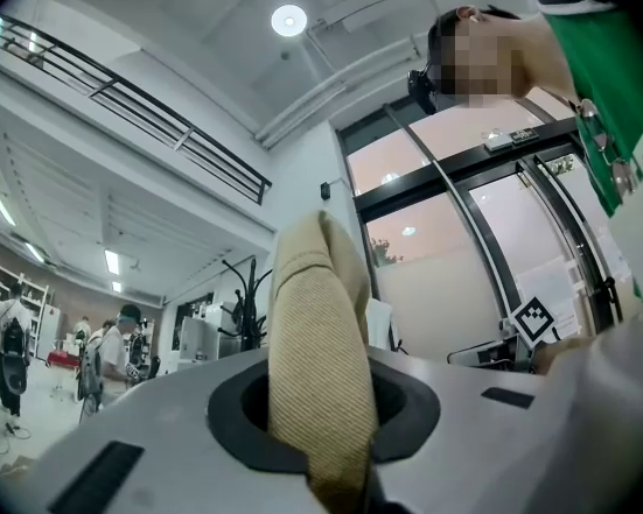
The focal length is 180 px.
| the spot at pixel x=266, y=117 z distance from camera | 2795mm |
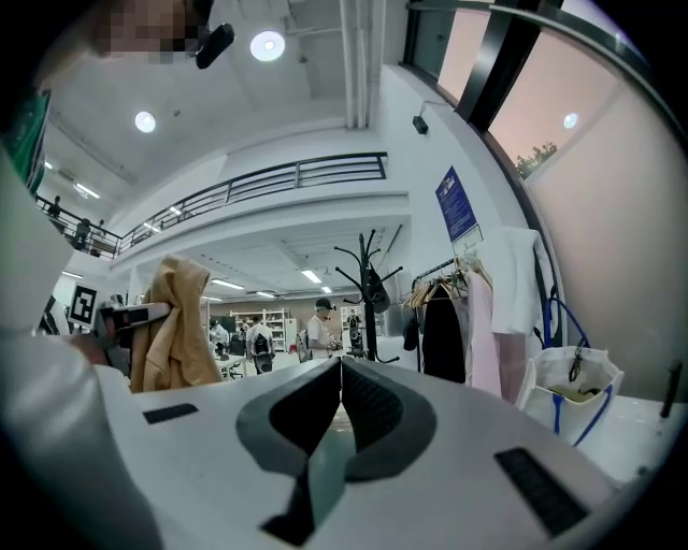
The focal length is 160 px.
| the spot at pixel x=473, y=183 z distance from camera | 710mm |
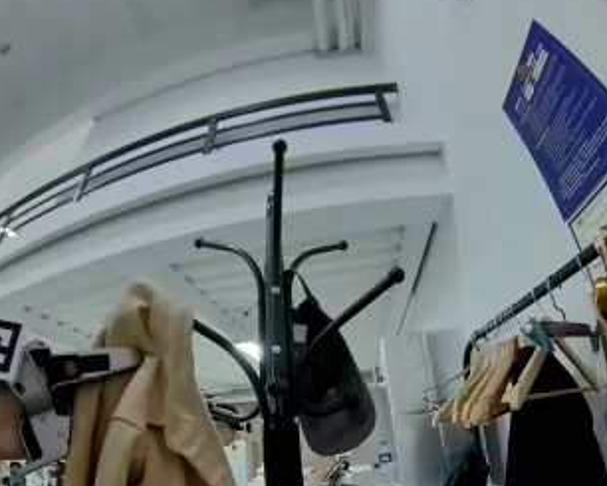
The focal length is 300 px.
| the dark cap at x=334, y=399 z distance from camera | 431mm |
